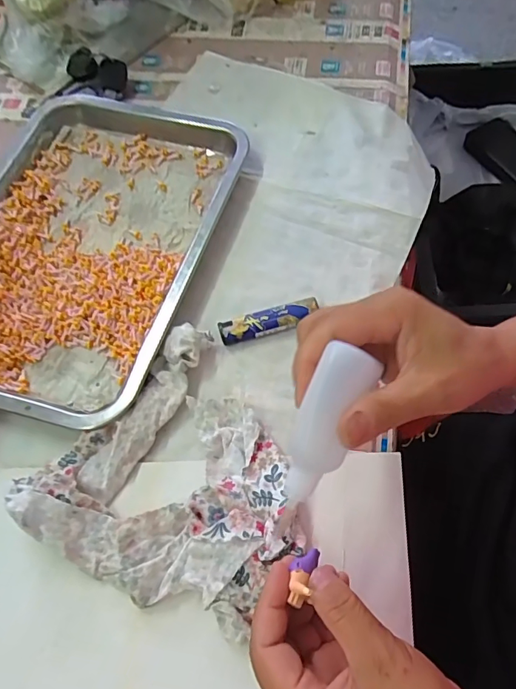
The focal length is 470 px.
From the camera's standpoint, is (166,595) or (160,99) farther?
(160,99)

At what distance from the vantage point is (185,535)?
30.9cm

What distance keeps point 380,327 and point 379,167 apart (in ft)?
0.86

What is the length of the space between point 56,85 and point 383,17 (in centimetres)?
35.3

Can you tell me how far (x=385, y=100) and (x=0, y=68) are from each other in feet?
1.33

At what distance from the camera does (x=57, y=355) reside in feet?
1.32

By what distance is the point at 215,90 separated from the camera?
1.761 feet

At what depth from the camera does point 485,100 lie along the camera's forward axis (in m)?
0.74

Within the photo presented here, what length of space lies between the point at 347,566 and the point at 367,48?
1.715 ft

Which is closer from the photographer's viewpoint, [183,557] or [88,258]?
[183,557]

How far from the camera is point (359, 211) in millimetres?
427

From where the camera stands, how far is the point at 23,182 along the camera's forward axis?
1.621 feet

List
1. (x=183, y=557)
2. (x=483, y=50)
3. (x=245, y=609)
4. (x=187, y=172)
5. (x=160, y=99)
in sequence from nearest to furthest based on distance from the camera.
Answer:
(x=245, y=609)
(x=183, y=557)
(x=187, y=172)
(x=160, y=99)
(x=483, y=50)

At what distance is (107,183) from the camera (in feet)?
1.61

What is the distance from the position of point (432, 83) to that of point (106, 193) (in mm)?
534

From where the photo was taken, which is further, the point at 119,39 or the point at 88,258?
the point at 119,39

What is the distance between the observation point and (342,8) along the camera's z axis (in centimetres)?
57.8

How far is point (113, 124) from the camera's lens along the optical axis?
0.52 m

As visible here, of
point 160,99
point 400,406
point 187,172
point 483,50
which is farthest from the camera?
point 483,50

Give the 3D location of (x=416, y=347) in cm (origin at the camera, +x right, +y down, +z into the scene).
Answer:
(8.4, 0.3, 23.5)

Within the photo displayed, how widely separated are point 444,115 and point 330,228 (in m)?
0.48

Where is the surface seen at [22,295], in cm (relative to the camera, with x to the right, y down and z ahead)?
(-18.6, -3.4, 43.4)

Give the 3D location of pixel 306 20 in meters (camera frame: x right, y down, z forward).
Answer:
(0.063, -0.347, 0.573)
